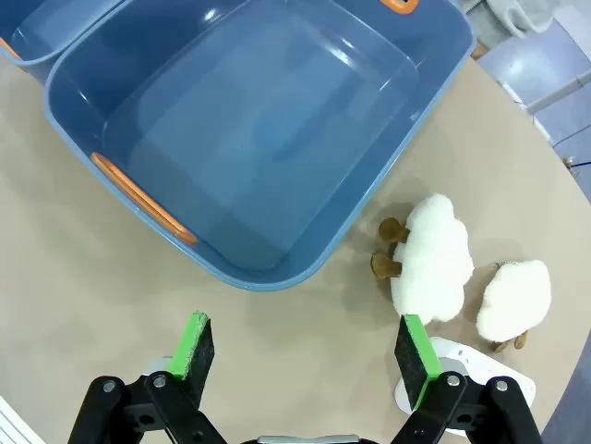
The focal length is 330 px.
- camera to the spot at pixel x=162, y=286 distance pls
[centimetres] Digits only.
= 24
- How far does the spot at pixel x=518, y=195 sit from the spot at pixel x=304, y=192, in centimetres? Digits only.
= 23
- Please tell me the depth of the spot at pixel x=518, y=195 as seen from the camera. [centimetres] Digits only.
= 30
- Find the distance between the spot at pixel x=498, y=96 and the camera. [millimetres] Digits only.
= 312
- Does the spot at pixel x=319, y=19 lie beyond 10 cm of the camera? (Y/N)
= Y.
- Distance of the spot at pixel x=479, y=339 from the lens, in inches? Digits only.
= 11
